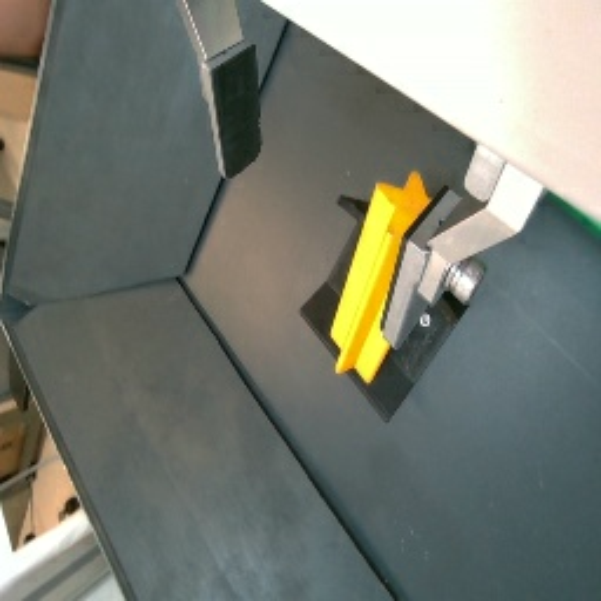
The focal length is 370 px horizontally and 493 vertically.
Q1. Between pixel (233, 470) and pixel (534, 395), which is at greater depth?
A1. Pixel (233, 470)

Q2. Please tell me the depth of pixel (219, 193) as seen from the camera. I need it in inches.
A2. 18.5 inches

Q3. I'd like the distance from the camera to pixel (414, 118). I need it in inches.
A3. 13.5 inches

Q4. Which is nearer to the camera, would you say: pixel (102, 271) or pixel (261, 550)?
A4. Pixel (261, 550)

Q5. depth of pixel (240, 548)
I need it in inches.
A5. 15.6 inches

